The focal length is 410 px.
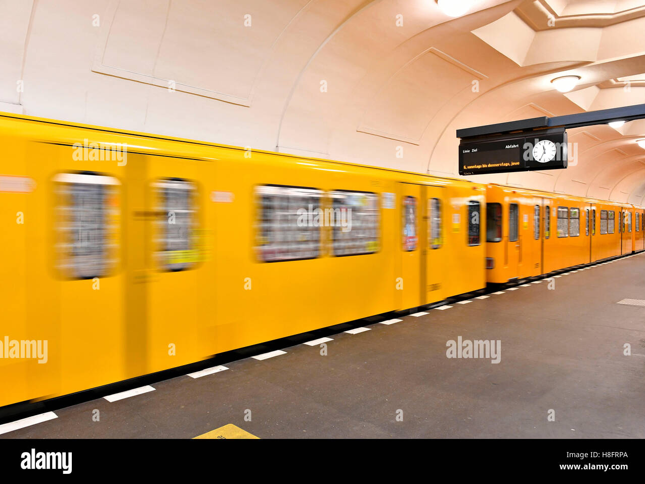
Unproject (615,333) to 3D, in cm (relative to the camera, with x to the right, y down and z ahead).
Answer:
(476, 149, 658)

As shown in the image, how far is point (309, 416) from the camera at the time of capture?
374 centimetres

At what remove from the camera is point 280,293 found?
18.6ft

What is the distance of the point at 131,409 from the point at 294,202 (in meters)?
3.23

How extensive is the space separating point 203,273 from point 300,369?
1.66 metres

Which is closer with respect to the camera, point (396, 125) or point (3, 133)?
point (3, 133)

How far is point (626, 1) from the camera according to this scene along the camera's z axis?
10.2m

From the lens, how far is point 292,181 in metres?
5.78

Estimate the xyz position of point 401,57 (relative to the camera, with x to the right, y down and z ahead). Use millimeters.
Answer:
(1978, -4609, 10179)

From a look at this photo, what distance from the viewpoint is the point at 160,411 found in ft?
12.5

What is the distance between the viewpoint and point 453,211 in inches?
354

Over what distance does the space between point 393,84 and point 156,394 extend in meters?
9.67

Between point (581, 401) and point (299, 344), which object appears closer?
point (581, 401)

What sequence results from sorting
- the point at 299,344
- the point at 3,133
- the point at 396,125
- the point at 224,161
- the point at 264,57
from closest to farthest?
the point at 3,133 → the point at 224,161 → the point at 299,344 → the point at 264,57 → the point at 396,125

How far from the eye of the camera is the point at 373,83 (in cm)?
1057

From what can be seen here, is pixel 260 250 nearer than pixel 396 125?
Yes

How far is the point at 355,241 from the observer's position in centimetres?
677

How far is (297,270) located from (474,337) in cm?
295

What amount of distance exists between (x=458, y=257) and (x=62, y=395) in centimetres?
776

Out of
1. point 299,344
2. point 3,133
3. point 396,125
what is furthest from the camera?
point 396,125

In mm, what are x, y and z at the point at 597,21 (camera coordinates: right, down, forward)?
(7397, -5933, 10913)

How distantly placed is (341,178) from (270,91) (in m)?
3.78

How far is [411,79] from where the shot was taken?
11.2 m
